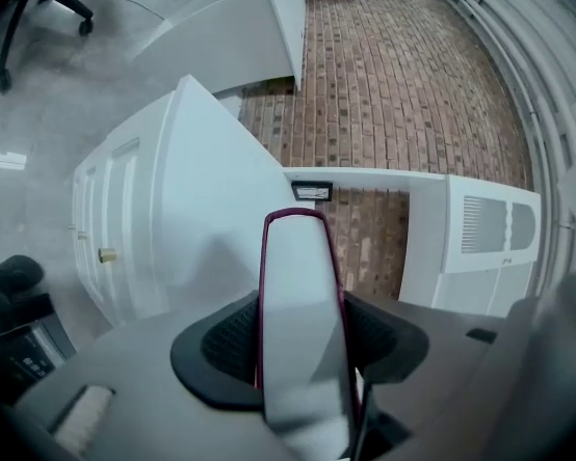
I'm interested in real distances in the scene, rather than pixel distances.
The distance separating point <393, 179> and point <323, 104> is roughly 59.0 cm.
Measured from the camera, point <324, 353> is 7.2 cm away.
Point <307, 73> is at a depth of 66.6 cm.
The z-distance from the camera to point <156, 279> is 12.9 cm.
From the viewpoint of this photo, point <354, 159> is 67.7 cm away.
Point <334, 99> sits 65.7 cm from the camera.
